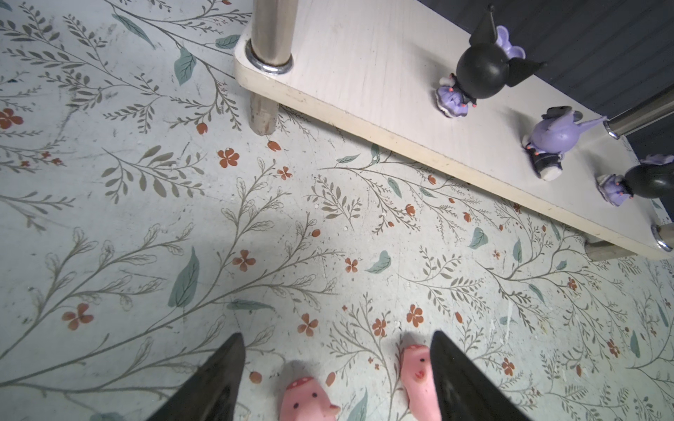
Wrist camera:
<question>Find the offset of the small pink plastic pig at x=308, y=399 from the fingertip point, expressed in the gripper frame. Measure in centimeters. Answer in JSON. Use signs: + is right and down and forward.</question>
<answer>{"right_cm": -1.6, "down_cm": 6.3, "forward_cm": 1.5}</answer>
